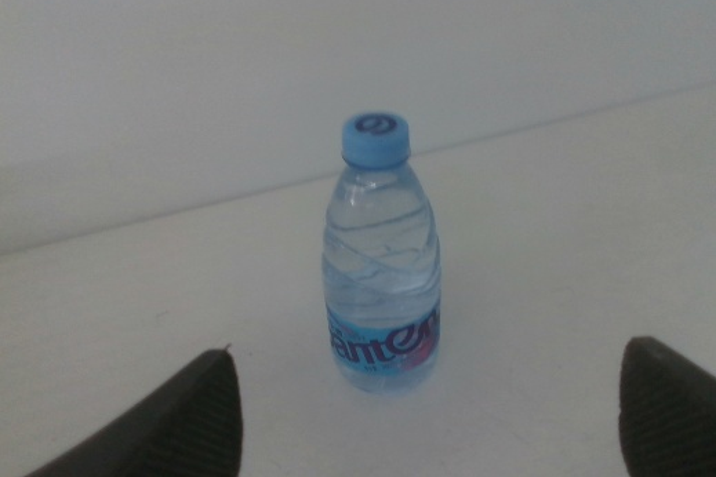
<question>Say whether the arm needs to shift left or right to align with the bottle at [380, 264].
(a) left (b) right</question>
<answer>(a)</answer>
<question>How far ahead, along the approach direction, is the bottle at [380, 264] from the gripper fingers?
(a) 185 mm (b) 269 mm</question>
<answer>(a)</answer>
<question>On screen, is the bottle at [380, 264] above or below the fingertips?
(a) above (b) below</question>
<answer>(a)</answer>
